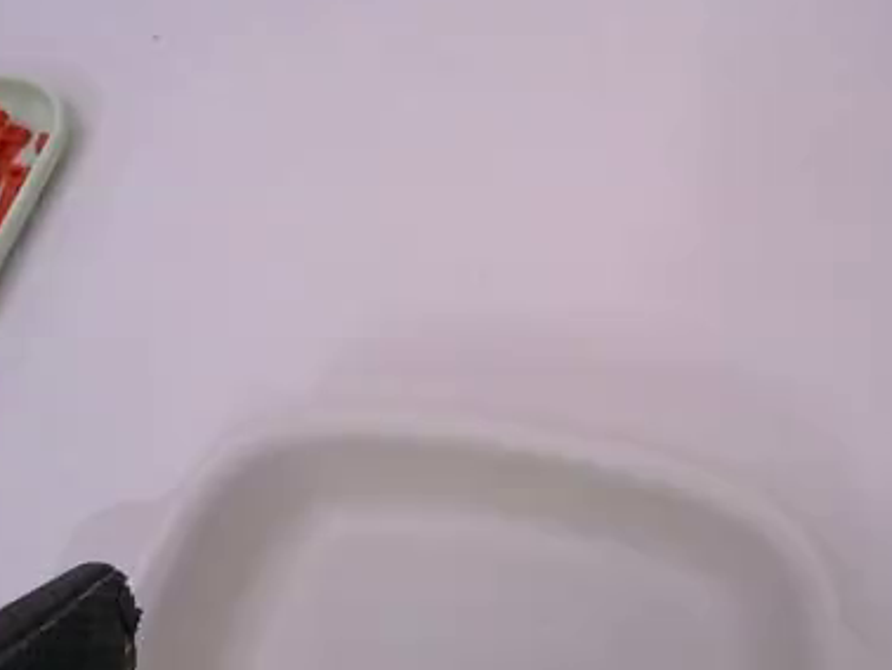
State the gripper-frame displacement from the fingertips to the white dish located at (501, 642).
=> 0.022 m left, 0.145 m down and 0.128 m forward.
